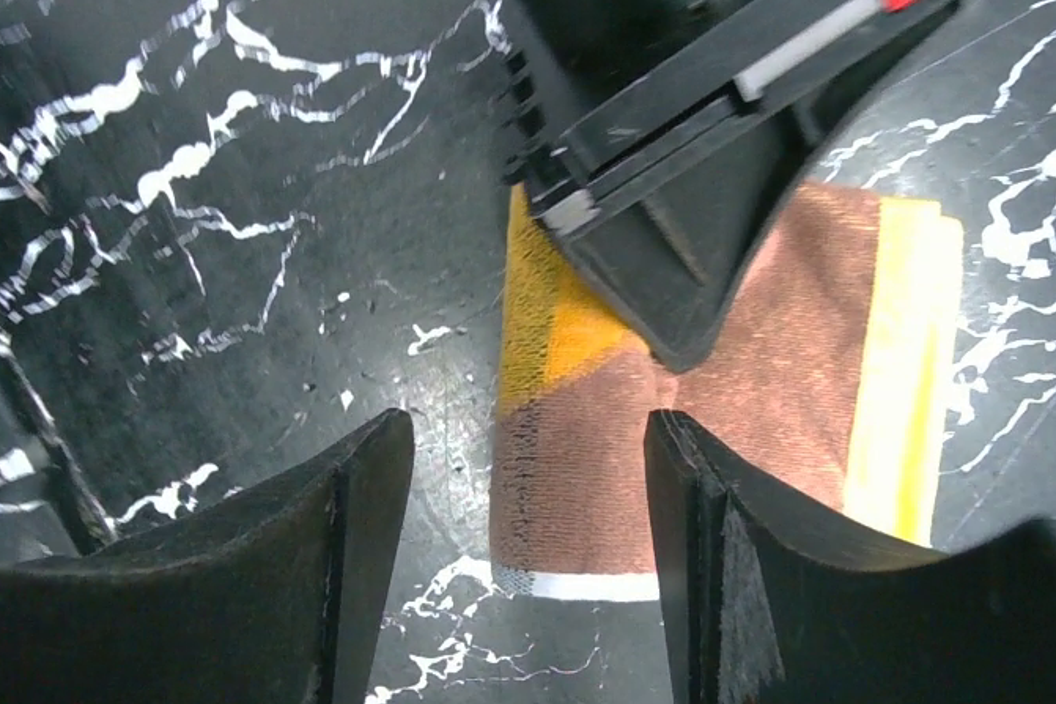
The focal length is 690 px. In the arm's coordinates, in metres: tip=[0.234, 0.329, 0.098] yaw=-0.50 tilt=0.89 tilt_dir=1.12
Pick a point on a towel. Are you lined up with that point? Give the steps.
Towel: pixel (817, 385)
Spot straight below the gripper: (542, 408)
Gap right in the image ~ 0.083 m
Gap up in the image ~ 0.004 m
Image right, in the arm's axes = (cos(yaw), sin(yaw)) = (cos(-0.50), sin(-0.50)) = (0.878, -0.479)
Image up, in the arm's axes = (-sin(yaw), cos(yaw)) = (0.479, 0.878)
Move = gap right * image right + gap up * image up = 0.083 * (0.878, -0.479) + 0.004 * (0.479, 0.878) = (0.075, -0.036) m
New position = tip + move = (0.234, 0.329) + (0.075, -0.036) = (0.309, 0.293) m
Distance to move = sqrt(0.075**2 + (-0.036)**2) = 0.083 m
Lined up (within 0.02 m)? 0.083 >= 0.02, so no
